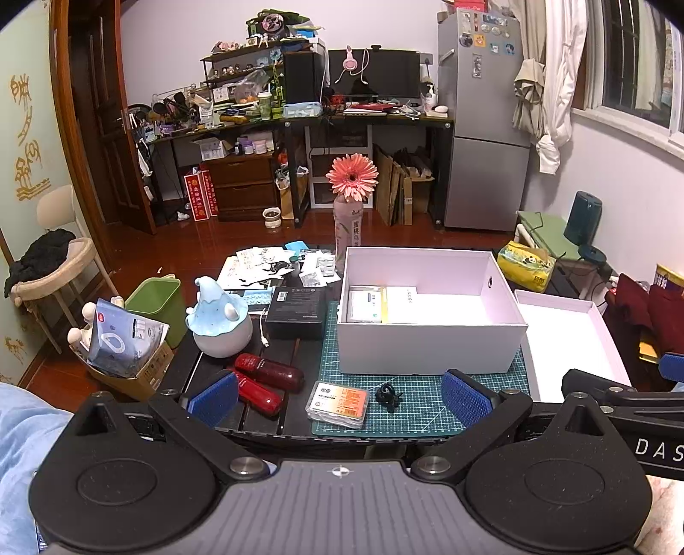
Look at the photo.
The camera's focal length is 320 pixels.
**distance from camera to the blue-capped round ornament near <218, 325>, in cm?**
49.3 cm

**Quick one: how much further out is the white lid near <569, 337> than the small black clip near <387, 395>, in cm?**
8.2 cm

**how much further back is the surface at <145, 266> compared to the surface at <421, 281>
Use cm.**
116.3 cm

**Please identify which of the white box near <432, 346> and the bottle near <352, 205> is nearest the camera.**
the white box

**What's the distance from my viewpoint to the black box near <295, 312>, in cm?**
56.7 cm

